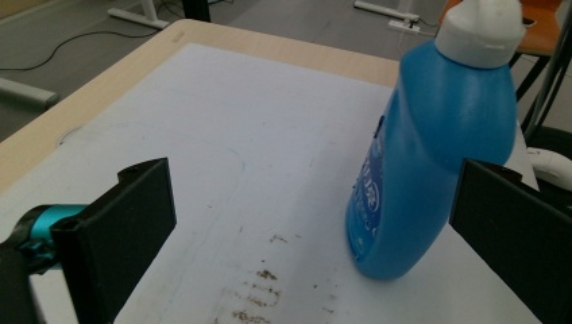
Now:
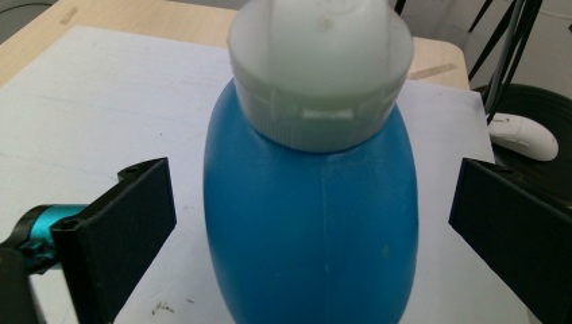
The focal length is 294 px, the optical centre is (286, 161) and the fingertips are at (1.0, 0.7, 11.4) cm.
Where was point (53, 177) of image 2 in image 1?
[186, 144]
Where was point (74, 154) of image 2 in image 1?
[200, 130]
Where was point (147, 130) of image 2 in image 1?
[253, 119]
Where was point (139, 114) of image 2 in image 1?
[245, 107]
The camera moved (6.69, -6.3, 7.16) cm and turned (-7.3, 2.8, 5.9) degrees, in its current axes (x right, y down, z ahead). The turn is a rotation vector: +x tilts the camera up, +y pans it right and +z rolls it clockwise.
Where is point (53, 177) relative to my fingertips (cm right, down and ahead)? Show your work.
Same point in image 1: (186, 144)
Lens distortion: small
Corrected for the turn = (186, 144) rotated by (7.3, -2.8, -5.9) degrees = (165, 117)
Parallax in x = 165 − 53 = 112 px
Pixels from centre = 165 − 286 = -121 px
Depth = (focal length × move right − pixels from centre × move ahead) ÷ parallax = (294 × 6.69 − (-121) × 7.16) ÷ 112 = (1966.86 − (-866.36)) ÷ 112 = 2833.22 ÷ 112 = 25.3 cm
Right of the camera ≈ -20.3 cm
Down from the camera ≈ 1.4 cm
Offset = (right, down, depth) − fingertips = (-20.3, 1.4, 25.3) − (1.0, 0.7, 11.4) = (-21.3, 0.7, 13.9) cm
If I closed now, would that point be between the fingertips? no
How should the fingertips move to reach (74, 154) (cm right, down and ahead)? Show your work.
Same point in image 1: (200, 130)
Lens distortion: small
Corrected for the turn = (200, 130) rotated by (7.3, -2.8, -5.9) degrees = (177, 101)
Parallax in x = 177 − 74 = 103 px
Pixels from centre = 177 − 286 = -109 px
Depth = (focal length × move right − pixels from centre × move ahead) ÷ parallax = (294 × 6.69 − (-109) × 7.16) ÷ 103 = (1966.86 − (-780.44)) ÷ 103 = 2747.3 ÷ 103 = 26.7 cm
Right of the camera ≈ -19.4 cm
Down from the camera ≈ -0.7 cm
Offset = (right, down, depth) − fingertips = (-19.4, -0.7, 26.7) − (1.0, 0.7, 11.4) = (-20.4, -1.4, 15.3) cm
If I closed now, would that point be between the fingertips? no
